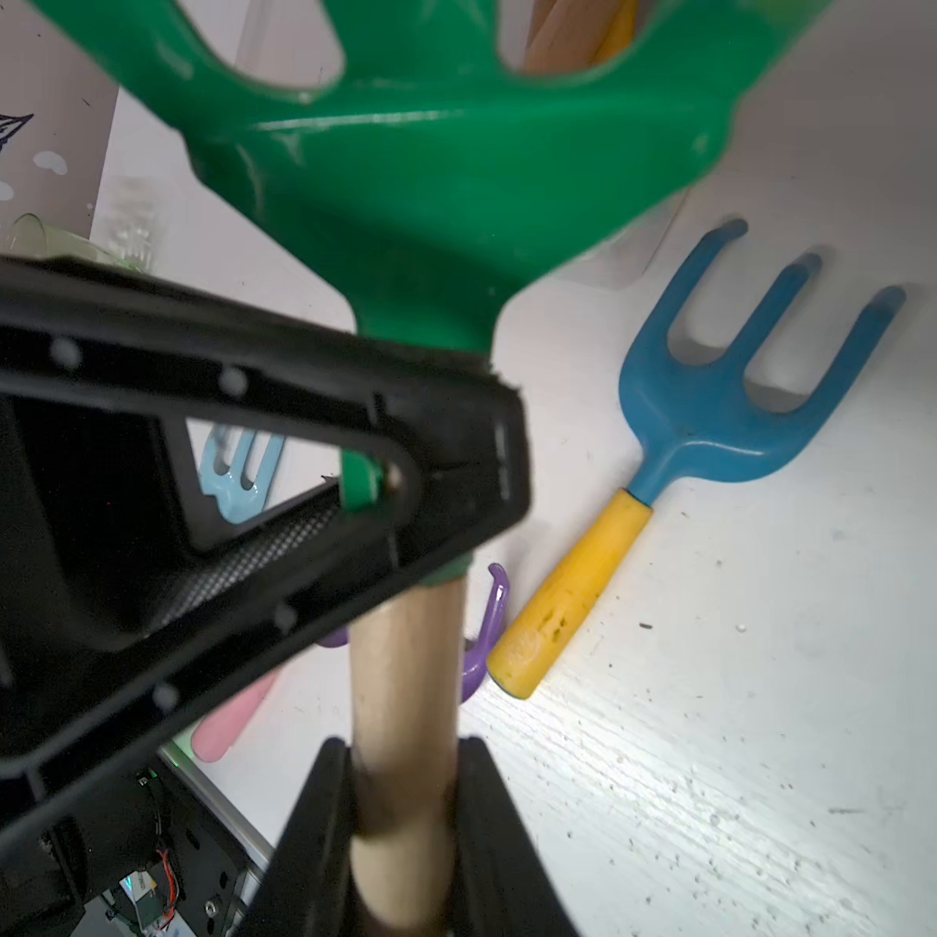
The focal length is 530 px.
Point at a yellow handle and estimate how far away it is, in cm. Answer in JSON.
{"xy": [559, 607], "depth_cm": 23.1}
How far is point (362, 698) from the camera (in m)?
0.07
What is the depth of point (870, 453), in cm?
19.7
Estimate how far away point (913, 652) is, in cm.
18.9
